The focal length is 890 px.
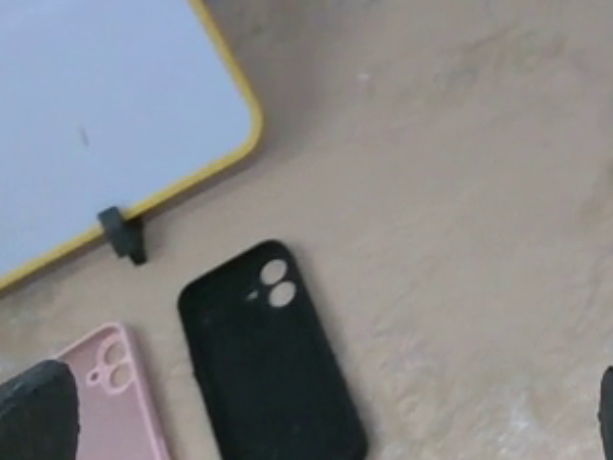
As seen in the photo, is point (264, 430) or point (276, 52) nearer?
point (264, 430)

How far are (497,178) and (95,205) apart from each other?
24.6 centimetres

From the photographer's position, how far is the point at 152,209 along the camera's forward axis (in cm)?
58.6

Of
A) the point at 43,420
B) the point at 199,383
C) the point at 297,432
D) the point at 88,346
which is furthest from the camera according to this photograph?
the point at 88,346

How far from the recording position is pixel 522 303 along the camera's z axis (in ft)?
1.451

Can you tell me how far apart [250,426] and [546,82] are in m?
0.254

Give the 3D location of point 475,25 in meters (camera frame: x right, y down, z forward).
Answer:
(0.105, -0.126, 0.554)

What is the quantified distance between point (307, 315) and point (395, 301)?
0.049m

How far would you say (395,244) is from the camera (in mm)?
493

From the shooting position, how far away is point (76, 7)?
0.522m

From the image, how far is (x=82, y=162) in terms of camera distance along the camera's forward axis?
549mm

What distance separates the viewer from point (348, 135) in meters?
0.549

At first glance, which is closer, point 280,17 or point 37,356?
point 37,356

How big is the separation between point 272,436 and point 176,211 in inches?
7.14

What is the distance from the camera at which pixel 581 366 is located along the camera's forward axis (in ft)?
1.351

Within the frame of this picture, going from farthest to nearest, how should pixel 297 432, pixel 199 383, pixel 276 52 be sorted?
1. pixel 276 52
2. pixel 199 383
3. pixel 297 432

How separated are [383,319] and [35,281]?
25.6cm

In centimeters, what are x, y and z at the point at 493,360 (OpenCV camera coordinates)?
(9.3, 6.5, 43.3)

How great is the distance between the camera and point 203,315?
0.519 metres

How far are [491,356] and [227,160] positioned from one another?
0.675 ft

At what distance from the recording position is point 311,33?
611mm

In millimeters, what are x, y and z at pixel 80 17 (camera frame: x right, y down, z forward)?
(-129, -121, 524)

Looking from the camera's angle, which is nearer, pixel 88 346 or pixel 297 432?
pixel 297 432
